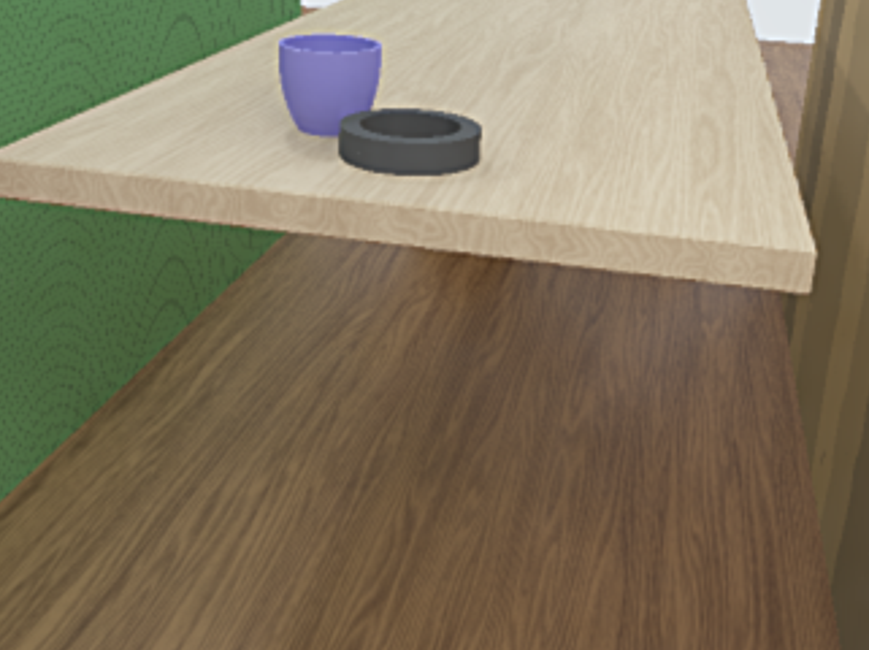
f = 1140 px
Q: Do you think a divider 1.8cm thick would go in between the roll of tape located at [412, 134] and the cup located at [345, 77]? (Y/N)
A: N
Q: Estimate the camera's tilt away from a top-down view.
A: 66 degrees
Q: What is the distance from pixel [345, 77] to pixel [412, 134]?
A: 6.8cm
